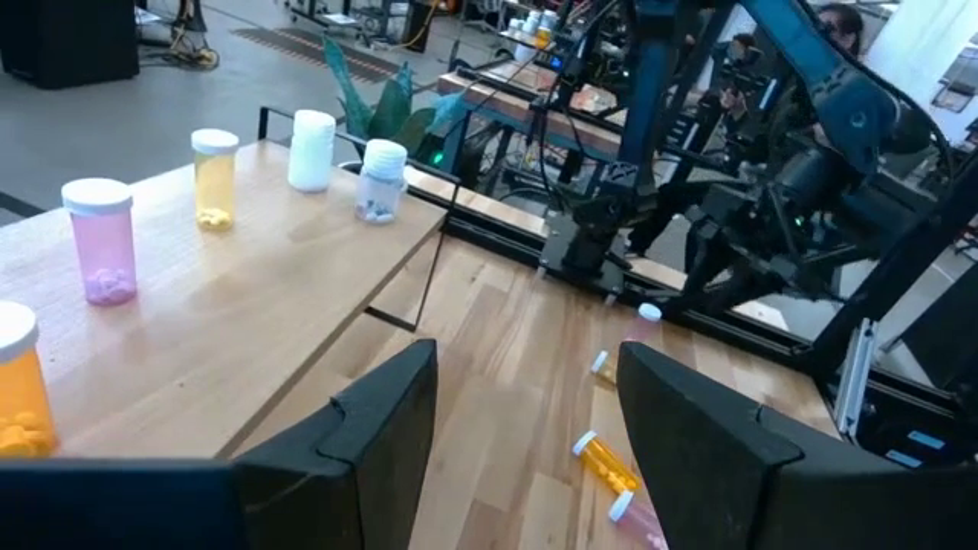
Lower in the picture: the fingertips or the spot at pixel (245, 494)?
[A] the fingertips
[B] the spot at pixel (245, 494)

[B] the spot at pixel (245, 494)

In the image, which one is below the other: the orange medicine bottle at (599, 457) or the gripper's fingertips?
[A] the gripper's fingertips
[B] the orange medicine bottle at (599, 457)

[B] the orange medicine bottle at (599, 457)

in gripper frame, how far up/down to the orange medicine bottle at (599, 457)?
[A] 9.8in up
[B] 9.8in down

[B] 9.8in down

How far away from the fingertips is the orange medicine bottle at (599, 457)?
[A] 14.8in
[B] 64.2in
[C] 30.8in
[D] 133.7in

[A] 14.8in

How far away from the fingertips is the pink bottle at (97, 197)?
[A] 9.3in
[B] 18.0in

[A] 9.3in

